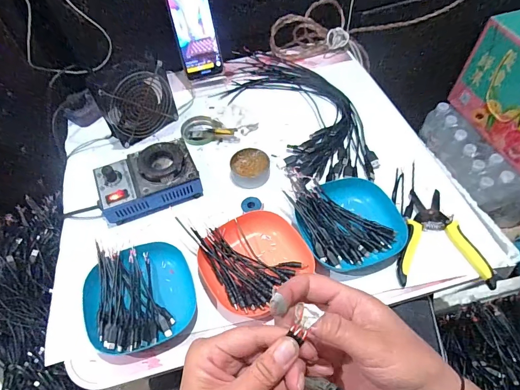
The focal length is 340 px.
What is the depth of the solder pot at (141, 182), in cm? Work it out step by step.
Edges: (98, 206), (198, 171)
Real size parallel to the image plane ≈ 16.6 cm
Apparent size = √((198 − 98)² + (206 − 171)²) = 106 px
Distance from the camera = focal length × real size / apparent size = 340 × 16.6 / 106 = 53.2 cm
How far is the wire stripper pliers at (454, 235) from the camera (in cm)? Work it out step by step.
Edges: (411, 189), (493, 289)
Real size parallel to the image plane ≈ 18.2 cm
Apparent size = √((493 − 411)² + (289 − 189)²) = 129 px
Distance from the camera = focal length × real size / apparent size = 340 × 18.2 / 129 = 48.0 cm
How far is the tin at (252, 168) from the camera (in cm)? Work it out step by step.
Edges: (249, 147), (249, 188)
Real size parallel to the image plane ≈ 6.7 cm
Apparent size = 188 − 147 = 41 px
Distance from the camera = focal length × real size / apparent size = 340 × 6.7 / 41 = 55.6 cm
